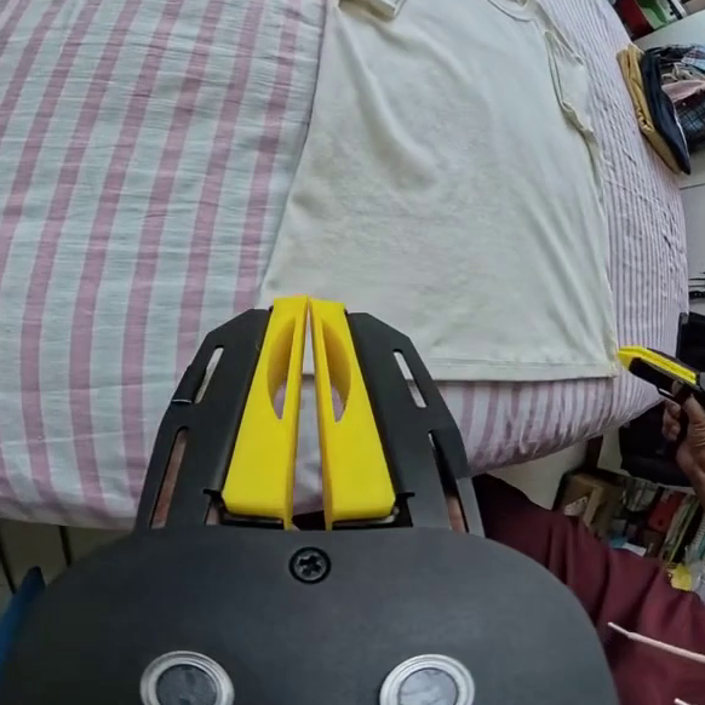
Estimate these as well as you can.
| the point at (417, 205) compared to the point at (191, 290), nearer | point at (191, 290) |
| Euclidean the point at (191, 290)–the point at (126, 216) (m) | 0.066 |
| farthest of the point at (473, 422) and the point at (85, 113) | point at (473, 422) |
